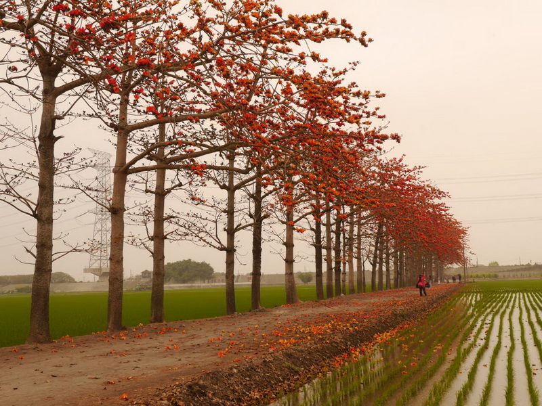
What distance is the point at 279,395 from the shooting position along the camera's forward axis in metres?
9.14

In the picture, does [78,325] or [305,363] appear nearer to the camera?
[305,363]

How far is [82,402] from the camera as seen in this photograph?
776cm

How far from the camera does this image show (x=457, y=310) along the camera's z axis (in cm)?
2816

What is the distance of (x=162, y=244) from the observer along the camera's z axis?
63.8 feet

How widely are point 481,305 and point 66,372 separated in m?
28.1

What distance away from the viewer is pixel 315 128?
12.9 meters

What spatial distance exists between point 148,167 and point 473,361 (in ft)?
36.0

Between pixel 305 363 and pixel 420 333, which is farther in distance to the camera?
pixel 420 333

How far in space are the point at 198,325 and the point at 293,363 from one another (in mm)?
8546

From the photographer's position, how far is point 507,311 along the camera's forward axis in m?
27.8

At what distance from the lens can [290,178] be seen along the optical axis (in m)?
14.6

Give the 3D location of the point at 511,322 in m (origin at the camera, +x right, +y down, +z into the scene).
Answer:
(10.35, 5.14, 21.67)

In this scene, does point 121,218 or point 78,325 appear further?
point 78,325

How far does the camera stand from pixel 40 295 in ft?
46.2

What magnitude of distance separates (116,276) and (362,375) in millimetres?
9040

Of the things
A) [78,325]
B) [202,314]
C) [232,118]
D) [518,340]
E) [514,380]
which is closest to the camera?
[514,380]

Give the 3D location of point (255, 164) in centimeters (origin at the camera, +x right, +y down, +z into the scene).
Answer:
(-39, -96, 1239)

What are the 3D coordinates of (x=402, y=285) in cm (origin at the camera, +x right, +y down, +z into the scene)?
(1819, 1145, 6962)

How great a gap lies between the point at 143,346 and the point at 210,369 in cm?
421

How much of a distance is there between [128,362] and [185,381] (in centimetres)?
313

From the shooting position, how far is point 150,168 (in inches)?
637

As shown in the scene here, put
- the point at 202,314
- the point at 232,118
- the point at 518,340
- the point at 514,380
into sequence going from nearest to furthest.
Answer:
1. the point at 514,380
2. the point at 232,118
3. the point at 518,340
4. the point at 202,314
